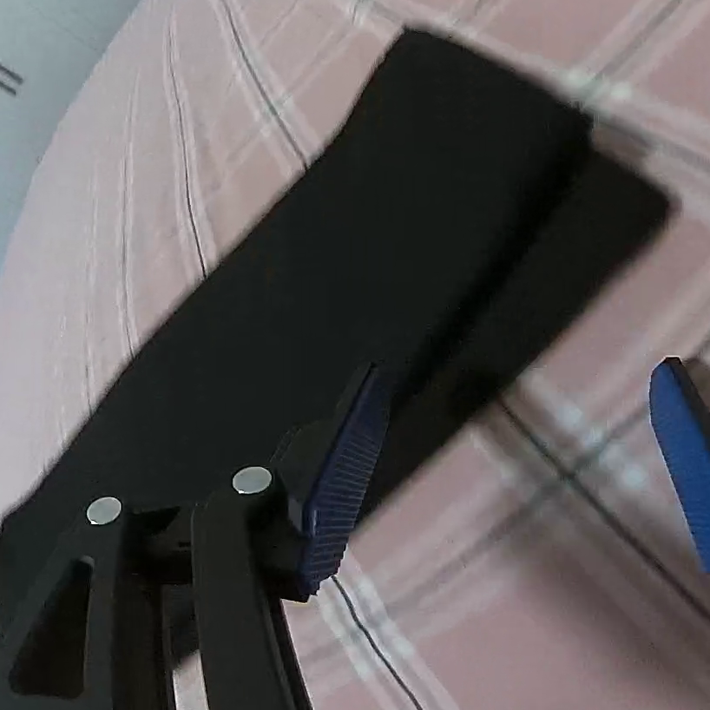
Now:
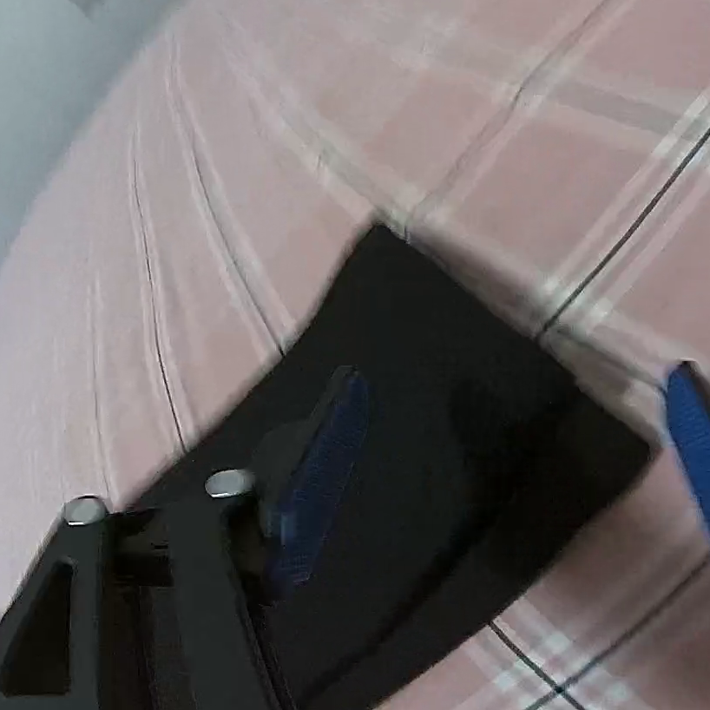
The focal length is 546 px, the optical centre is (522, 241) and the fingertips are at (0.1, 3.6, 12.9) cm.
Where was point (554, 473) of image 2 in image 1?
[568, 228]
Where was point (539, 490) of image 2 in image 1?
[551, 245]
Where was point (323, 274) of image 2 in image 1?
[352, 93]
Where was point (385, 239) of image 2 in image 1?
[416, 37]
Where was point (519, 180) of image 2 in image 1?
out of view
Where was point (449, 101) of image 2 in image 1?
out of view
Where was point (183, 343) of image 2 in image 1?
[212, 184]
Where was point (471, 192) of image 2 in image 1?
[500, 10]
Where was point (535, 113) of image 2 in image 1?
out of view
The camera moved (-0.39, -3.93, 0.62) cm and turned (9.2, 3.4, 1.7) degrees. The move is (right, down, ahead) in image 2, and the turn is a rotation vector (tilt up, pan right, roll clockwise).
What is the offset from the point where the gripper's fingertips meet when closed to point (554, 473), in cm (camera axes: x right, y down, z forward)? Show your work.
Match in image 1: (568, 228)
Lens distortion: too large to triangulate
Estimated depth ≈ 13.6 cm
Right of the camera ≈ 0.9 cm
Down from the camera ≈ 6.2 cm
Offset = (right, down, depth) - fingertips = (0.9, 6.2, 13.6) - (0.1, 3.6, 12.9) = (0.8, 2.6, 0.7) cm
Would closing now pinch that exact spot? no
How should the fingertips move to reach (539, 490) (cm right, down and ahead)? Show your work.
Match in image 1: (551, 245)
Lens distortion: too large to triangulate
Estimated depth ≈ 13.5 cm
Right of the camera ≈ 0.5 cm
Down from the camera ≈ 6.7 cm
Offset = (right, down, depth) - fingertips = (0.5, 6.7, 13.5) - (0.1, 3.6, 12.9) = (0.4, 3.1, 0.6) cm
Would closing now pinch that exact spot? no
